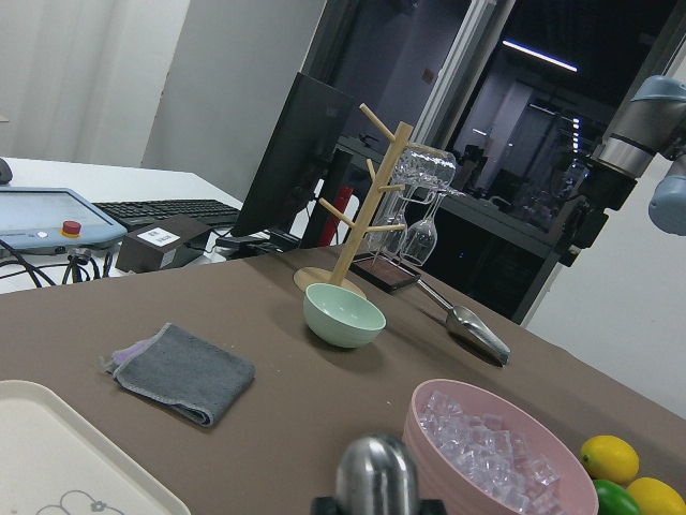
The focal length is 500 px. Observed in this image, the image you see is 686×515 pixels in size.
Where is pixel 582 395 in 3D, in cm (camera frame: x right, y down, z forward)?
(47.8, 27.0, 99.6)

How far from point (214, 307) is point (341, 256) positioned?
11.45 inches

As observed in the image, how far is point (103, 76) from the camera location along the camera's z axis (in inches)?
83.41

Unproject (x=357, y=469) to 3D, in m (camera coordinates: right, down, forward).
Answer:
(0.004, 0.063, 0.150)

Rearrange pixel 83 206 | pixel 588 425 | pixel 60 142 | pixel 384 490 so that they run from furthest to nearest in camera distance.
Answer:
pixel 60 142 > pixel 83 206 > pixel 588 425 > pixel 384 490

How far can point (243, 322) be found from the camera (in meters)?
0.709

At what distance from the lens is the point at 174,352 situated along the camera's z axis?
1.844ft

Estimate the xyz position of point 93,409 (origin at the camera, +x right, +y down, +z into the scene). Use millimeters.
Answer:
(-227, 135, 453)

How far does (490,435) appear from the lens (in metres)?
0.561

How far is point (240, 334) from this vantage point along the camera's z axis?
679 mm

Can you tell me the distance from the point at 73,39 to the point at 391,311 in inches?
73.36

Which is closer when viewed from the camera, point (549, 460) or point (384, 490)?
point (384, 490)

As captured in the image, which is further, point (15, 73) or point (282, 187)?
point (15, 73)

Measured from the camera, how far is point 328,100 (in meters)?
1.058

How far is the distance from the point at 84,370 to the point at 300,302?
40.7 cm

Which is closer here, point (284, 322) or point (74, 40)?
point (284, 322)

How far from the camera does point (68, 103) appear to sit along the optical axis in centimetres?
210.6

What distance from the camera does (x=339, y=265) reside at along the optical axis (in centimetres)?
93.3

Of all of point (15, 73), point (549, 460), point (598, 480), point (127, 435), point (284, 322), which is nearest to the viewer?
point (127, 435)

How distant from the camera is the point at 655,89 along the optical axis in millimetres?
747

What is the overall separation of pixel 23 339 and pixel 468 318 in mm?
786

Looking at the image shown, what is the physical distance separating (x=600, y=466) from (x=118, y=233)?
905 millimetres

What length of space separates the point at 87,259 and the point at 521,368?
0.806 meters
